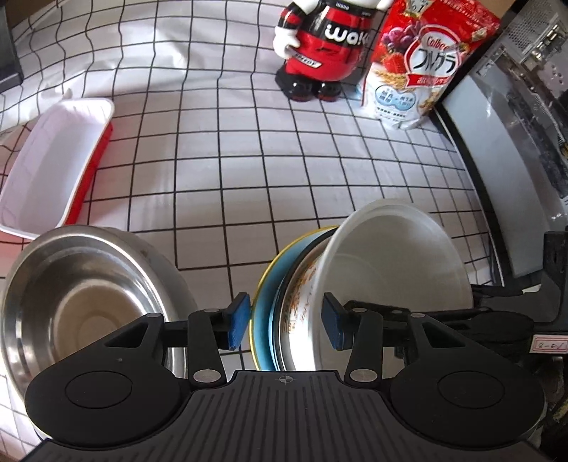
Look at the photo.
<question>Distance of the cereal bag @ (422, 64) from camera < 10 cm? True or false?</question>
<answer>False</answer>
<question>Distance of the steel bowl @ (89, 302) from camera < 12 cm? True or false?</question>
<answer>False</answer>
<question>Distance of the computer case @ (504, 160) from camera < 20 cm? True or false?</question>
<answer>False</answer>
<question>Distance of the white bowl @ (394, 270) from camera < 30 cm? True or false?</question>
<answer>True</answer>
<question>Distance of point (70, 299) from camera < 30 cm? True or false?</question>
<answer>True</answer>
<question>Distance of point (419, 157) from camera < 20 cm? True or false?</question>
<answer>False</answer>
